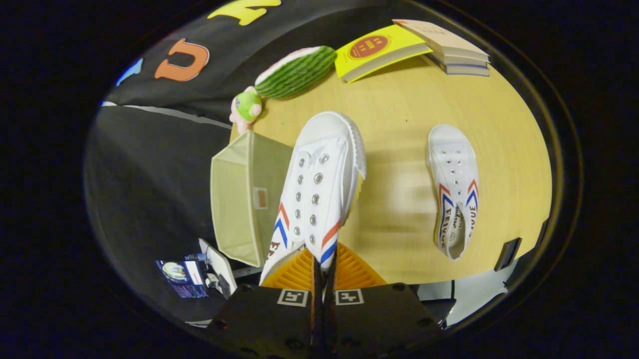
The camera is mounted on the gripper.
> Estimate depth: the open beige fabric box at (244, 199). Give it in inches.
Depth: 16.9 in.
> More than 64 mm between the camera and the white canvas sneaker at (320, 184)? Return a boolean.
True
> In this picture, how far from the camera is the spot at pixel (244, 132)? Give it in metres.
Around 0.273 m.
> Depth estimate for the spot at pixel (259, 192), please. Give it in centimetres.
25.8 cm.
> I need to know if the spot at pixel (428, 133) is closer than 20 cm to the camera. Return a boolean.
False
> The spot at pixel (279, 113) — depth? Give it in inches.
The camera is 19.7 in from the spot at pixel (279, 113).
